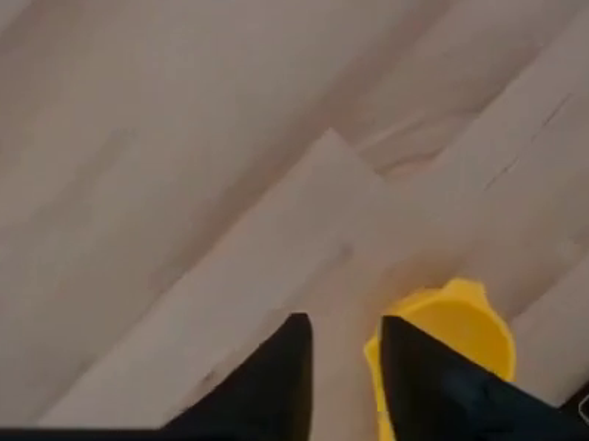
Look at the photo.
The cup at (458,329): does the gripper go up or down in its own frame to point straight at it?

Down

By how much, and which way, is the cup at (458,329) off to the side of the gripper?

Right by 2.4 in

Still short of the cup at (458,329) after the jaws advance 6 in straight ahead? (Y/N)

N

